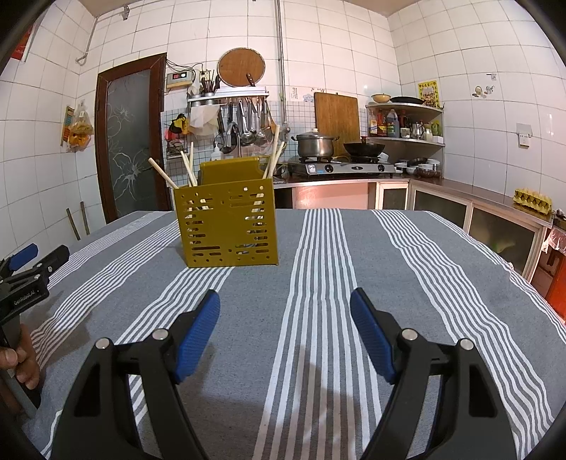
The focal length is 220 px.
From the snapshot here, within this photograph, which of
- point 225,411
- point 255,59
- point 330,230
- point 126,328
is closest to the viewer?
point 225,411

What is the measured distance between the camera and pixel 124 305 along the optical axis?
0.745 ft

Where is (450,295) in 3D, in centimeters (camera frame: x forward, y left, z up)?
(20.8, -21.3, -8.1)

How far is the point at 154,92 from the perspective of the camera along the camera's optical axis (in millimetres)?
1188

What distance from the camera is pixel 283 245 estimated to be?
1.298ft

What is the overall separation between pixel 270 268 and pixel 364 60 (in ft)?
7.395

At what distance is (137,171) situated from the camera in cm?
137.7

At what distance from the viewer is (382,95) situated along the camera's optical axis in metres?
1.498

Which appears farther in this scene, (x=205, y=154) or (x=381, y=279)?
(x=205, y=154)

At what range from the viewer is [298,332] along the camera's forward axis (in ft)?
0.651

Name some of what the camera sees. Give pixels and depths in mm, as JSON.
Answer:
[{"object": "steel pot", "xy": [315, 145], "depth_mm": 1300}]

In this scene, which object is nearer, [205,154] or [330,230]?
[330,230]

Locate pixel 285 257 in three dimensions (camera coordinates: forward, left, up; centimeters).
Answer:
(34.8, -0.3, -4.0)

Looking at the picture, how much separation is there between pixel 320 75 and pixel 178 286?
1922mm

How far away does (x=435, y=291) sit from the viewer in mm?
224

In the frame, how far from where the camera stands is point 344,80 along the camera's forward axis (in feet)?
5.095

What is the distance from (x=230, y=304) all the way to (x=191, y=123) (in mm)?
1381

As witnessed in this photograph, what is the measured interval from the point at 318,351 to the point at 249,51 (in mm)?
1898
